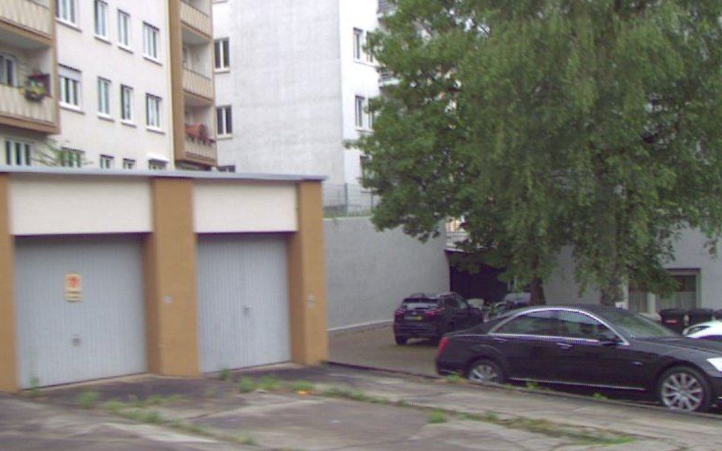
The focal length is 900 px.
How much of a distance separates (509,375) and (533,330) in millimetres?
790

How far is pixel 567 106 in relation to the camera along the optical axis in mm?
18579

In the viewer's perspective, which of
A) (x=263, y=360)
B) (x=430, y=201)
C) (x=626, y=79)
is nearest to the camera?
(x=263, y=360)

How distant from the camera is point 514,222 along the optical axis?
2058 centimetres

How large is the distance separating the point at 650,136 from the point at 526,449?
15.0 m

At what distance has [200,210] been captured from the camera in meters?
14.4

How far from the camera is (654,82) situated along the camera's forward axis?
2012cm

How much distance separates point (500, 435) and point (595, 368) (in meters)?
4.63

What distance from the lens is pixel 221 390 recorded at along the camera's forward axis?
38.2ft

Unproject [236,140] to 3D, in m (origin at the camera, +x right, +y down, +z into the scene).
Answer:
(-6.73, -4.38, 48.65)

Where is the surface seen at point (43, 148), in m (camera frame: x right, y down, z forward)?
(-10.16, -2.44, 28.16)

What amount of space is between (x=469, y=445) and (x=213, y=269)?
739 centimetres

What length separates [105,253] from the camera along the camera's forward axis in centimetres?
1333

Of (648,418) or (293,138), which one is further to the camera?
(293,138)

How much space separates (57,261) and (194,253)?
7.40 ft

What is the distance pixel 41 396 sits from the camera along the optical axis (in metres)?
10.0

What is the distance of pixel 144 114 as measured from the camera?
116 ft

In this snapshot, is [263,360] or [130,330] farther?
[263,360]

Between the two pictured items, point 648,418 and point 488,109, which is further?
point 488,109

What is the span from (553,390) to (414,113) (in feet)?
37.8

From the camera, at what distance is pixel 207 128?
4026 cm

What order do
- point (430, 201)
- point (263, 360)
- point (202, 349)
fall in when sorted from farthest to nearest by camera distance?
point (430, 201) → point (263, 360) → point (202, 349)

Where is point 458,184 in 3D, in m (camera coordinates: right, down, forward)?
(2.41, -1.00, 24.23)
